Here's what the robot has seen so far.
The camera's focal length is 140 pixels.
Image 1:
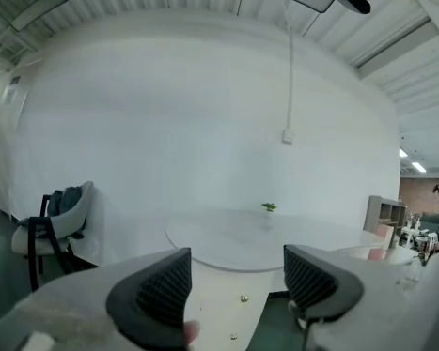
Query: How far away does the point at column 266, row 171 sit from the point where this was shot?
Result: 89.6 centimetres
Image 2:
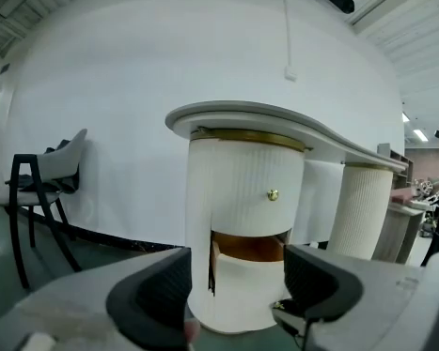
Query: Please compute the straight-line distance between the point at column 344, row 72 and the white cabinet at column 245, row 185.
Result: 146.7 centimetres
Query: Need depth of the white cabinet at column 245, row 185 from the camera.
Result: 29.8 centimetres
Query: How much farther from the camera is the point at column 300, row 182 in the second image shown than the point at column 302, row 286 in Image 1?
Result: 27.3 centimetres
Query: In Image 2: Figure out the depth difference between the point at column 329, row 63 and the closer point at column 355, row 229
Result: 28.5 centimetres
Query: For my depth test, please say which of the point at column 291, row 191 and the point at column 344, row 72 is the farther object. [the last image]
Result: the point at column 344, row 72
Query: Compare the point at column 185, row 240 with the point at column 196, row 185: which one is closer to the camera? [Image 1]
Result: the point at column 185, row 240
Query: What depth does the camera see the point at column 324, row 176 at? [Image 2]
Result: 85.5 centimetres
